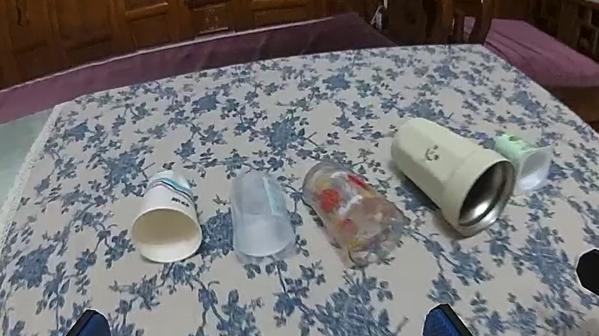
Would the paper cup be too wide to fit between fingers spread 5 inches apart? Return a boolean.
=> false
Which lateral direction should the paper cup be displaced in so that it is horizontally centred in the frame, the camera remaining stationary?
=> right
